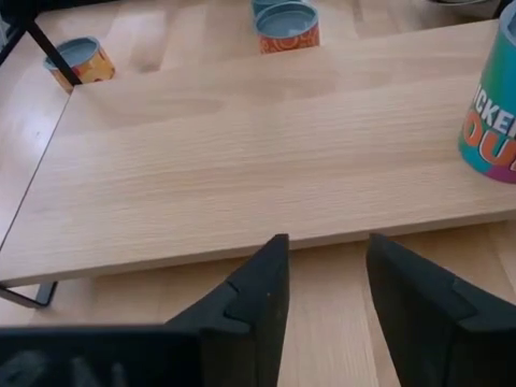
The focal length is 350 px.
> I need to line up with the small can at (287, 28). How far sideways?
It comes to 2.4 cm left.
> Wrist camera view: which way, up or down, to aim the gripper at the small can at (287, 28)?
It's up.
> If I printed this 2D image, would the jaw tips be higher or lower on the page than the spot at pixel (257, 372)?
The jaw tips are higher in the 2D image.
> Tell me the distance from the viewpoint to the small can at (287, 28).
33.6 cm, roughly.
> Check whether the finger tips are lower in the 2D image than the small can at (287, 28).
Yes.
